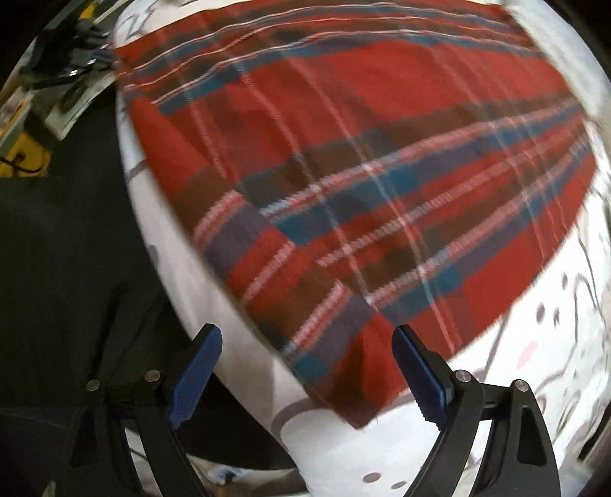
The point at [169, 244] appears at a camera distance of 13.3 centimetres.
In camera coordinates, the point at [200, 345] has a depth of 8.4 centimetres.
The distance between the lens and the point at [464, 379] is 6.2 centimetres.
From the viewpoint of this photo, the point at [303, 434] is 12.8 centimetres away.
